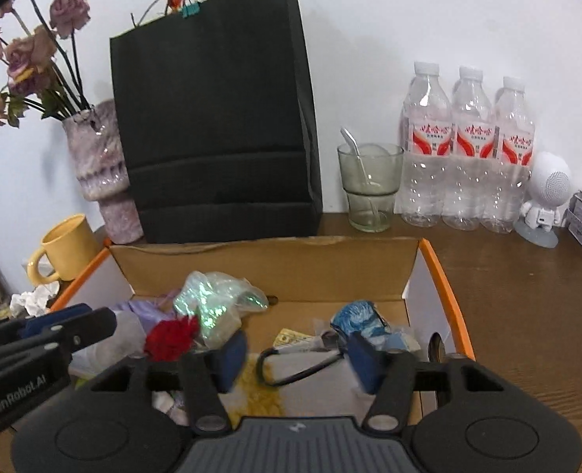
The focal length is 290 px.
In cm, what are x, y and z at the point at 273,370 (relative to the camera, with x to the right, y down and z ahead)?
(-1.0, 7.8, 15.9)

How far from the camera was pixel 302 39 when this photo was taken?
0.302 meters

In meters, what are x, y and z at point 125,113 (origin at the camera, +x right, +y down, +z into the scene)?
(-0.218, -0.169, 0.319)

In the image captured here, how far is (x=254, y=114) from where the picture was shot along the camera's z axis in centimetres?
29.6

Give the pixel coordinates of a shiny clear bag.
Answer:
(215, 299)

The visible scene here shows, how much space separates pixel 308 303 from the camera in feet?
0.920

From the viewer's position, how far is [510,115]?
0.280 metres

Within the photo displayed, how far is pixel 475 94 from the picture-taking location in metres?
0.288

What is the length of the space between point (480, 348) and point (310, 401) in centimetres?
16.7

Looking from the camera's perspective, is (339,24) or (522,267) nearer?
(522,267)

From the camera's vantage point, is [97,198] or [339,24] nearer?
[339,24]

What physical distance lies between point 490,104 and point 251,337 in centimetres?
40.2

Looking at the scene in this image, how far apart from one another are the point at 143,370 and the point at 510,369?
0.263 m

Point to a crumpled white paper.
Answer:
[33, 299]

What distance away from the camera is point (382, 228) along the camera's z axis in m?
0.388

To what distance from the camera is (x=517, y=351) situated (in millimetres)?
189

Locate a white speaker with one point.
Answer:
(546,198)

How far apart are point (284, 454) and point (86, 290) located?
29.4 centimetres

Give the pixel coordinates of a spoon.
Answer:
(355, 151)

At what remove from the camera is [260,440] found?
0.047 metres

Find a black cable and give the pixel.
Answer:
[293, 371]
